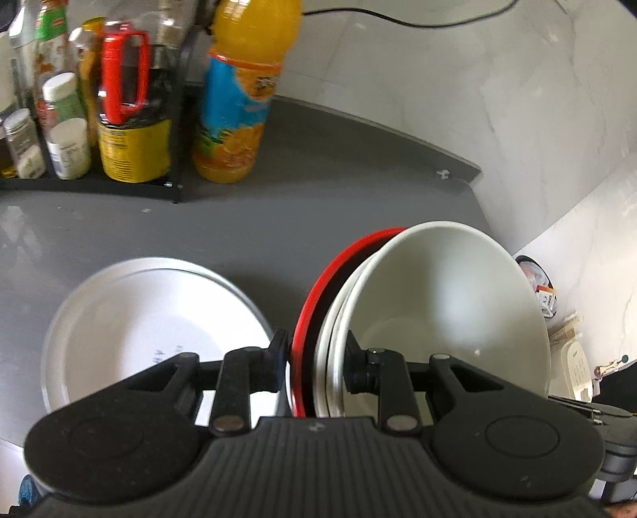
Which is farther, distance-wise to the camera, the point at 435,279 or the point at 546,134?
the point at 546,134

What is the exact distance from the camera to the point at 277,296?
0.318 meters

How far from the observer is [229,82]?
0.240 m

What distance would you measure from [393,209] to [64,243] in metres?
0.472

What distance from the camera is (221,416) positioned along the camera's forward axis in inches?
2.40

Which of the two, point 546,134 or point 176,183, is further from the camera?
point 546,134

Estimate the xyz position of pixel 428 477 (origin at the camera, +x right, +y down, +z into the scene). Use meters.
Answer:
(0.021, 0.040, 0.041)

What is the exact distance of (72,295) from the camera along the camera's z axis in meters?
0.190

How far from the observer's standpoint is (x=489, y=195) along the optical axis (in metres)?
0.701

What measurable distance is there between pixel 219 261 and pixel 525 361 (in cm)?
30.0

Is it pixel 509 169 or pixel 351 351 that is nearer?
pixel 351 351

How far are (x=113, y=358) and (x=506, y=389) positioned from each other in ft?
0.946

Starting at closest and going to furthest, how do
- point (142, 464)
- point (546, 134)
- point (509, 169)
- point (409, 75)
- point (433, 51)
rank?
point (142, 464), point (433, 51), point (409, 75), point (546, 134), point (509, 169)

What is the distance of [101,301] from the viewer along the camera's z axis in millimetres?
218

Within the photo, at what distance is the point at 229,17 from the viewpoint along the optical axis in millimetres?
187

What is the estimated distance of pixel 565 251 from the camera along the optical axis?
0.798m

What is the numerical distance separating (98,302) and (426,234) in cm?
27.3

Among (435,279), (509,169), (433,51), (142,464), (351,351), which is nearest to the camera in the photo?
(142,464)

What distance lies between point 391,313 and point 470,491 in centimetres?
16.2

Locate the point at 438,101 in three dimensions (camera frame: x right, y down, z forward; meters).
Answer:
(0.229, -0.303, 0.459)

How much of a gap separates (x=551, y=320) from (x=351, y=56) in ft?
3.424

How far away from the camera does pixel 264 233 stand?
0.352 metres

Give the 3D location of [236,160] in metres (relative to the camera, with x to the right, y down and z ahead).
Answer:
(-0.097, -0.125, 0.335)
